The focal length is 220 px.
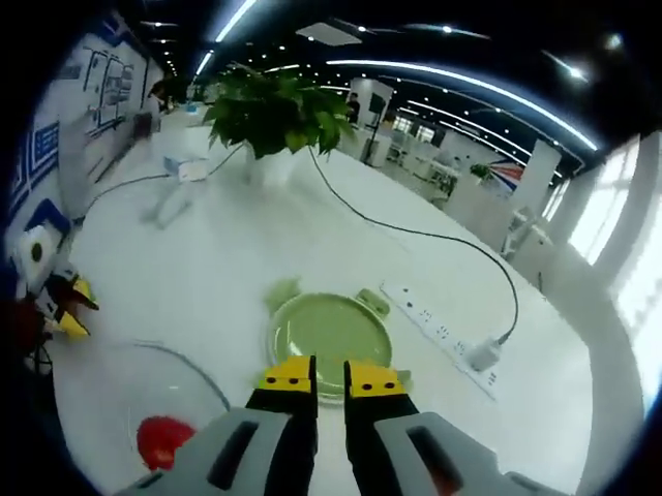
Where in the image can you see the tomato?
(157,441)

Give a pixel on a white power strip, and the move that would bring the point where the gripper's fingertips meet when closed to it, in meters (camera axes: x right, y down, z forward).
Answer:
[439,335], offset (0.144, 0.073, 0.184)

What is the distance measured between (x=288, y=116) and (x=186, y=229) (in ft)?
1.000

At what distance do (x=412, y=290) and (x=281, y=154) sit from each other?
1.470 feet

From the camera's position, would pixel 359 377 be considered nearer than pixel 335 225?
Yes

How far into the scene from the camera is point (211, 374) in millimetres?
179

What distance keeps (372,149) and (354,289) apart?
4.154 metres

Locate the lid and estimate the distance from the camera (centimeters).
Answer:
(329, 330), 27.0 centimeters

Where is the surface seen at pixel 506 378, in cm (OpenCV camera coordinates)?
(28.6, 21.5, 25.5)

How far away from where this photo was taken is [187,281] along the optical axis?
259 mm

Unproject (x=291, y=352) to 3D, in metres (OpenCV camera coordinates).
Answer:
(-0.059, 0.111, 0.228)

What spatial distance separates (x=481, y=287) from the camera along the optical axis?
0.460 metres

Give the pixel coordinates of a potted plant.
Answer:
[274, 114]

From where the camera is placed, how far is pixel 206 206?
0.411m

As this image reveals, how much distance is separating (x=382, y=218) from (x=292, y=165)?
0.297m

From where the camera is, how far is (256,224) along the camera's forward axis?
0.410 meters

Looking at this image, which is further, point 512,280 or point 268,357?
point 512,280

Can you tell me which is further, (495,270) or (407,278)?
(495,270)

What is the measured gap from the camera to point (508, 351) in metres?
0.308

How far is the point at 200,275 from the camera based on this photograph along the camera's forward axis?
27.5 centimetres

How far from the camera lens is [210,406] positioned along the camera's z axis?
150 millimetres
